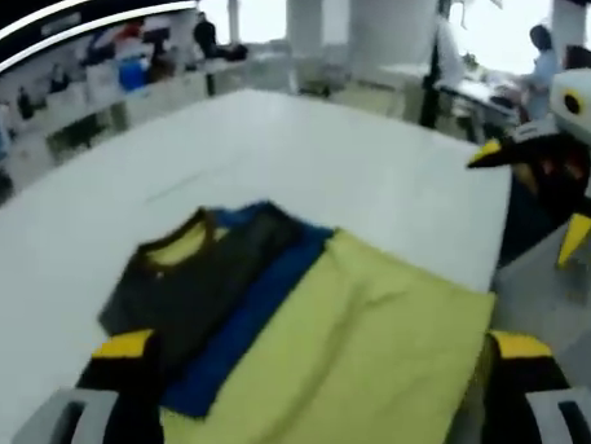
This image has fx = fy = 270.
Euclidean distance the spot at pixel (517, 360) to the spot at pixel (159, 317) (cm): 32.7
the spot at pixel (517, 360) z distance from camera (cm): 6.0
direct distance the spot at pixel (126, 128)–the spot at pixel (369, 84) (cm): 399.5
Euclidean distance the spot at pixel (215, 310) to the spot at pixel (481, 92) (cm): 100.9
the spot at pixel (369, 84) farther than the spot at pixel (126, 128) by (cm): 226.6
